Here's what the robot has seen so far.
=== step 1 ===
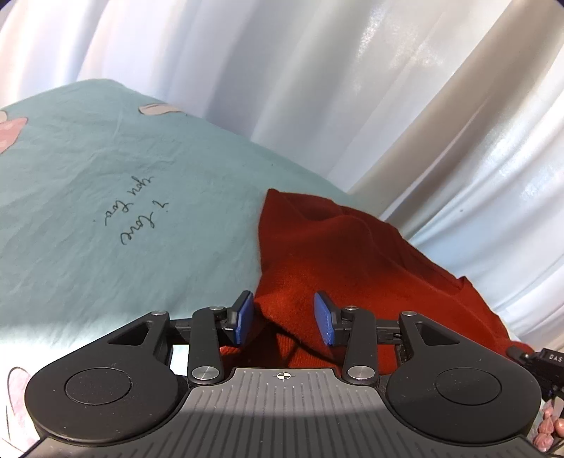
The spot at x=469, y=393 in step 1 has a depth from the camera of 43 mm.
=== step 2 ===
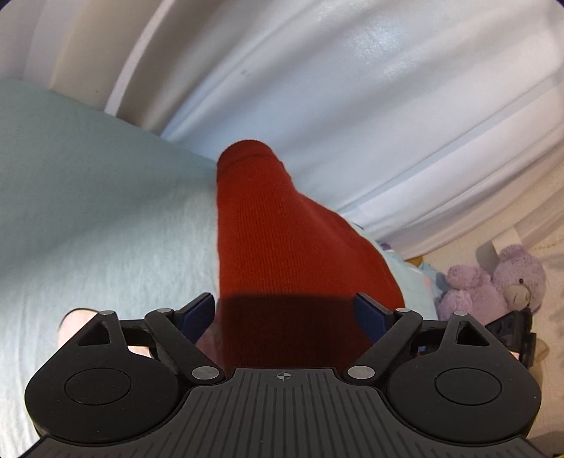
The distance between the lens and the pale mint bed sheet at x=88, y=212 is 137 mm.
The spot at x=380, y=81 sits 229 mm from the camera.
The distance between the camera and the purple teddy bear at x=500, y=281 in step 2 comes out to 498 mm.
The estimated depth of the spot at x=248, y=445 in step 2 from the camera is 37 mm.
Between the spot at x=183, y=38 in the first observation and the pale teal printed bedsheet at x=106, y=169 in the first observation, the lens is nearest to the pale teal printed bedsheet at x=106, y=169 in the first observation.
